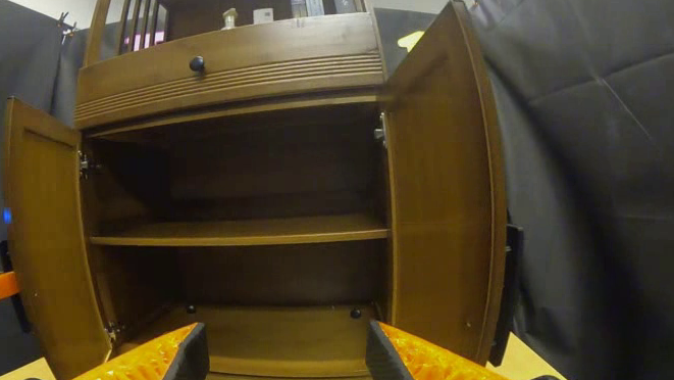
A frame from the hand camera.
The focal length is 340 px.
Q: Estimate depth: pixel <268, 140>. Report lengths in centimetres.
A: Approximately 81.8 centimetres.
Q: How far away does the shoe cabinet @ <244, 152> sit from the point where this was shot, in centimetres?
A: Approximately 81.9 centimetres.
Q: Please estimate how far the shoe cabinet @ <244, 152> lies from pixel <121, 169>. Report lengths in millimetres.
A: Approximately 318 millimetres.
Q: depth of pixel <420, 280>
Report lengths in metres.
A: Approximately 0.352 metres.
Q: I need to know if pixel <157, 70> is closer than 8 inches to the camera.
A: No.
